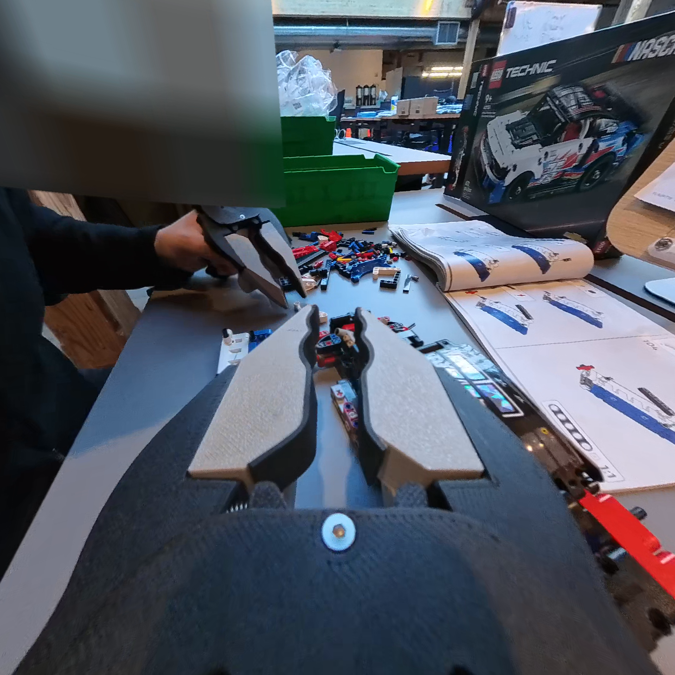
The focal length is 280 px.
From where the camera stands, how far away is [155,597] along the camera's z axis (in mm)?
42

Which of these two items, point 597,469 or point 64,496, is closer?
point 597,469

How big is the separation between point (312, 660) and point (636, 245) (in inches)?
17.98

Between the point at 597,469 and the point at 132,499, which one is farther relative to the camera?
the point at 597,469

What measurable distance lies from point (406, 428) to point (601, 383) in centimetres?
26.5

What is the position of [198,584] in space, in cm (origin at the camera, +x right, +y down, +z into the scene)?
(-2.1, 3.8, 4.4)

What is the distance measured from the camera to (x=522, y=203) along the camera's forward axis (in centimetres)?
53.6

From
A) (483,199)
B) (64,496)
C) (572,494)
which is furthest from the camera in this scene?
(483,199)

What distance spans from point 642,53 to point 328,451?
0.574m

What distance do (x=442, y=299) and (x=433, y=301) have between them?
0.013 meters

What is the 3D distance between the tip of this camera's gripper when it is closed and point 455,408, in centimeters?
8.8

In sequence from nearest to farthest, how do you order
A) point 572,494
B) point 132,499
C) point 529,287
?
point 132,499
point 572,494
point 529,287

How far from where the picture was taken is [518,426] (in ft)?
0.457

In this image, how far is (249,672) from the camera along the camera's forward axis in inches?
1.43

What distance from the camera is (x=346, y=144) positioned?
1.219m

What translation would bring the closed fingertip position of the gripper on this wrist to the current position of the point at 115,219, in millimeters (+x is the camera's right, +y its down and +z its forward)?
(-847, -437, 927)

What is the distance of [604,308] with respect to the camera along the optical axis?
0.322 meters

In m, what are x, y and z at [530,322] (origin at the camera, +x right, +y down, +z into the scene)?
(0.208, -0.016, 0.306)

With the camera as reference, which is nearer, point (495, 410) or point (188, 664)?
point (188, 664)

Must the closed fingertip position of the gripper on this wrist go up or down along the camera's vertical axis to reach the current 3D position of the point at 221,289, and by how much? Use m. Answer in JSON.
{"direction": "up", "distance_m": 0.052}

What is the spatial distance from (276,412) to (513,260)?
0.385 metres

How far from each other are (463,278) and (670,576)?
29.5 cm

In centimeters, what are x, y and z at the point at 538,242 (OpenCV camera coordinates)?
(27.4, -13.0, 38.7)

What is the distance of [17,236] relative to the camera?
9.51 inches

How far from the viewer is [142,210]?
1.005 metres

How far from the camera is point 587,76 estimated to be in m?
0.400

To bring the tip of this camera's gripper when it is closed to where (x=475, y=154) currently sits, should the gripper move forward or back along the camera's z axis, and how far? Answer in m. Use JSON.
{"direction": "forward", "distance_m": 0.493}
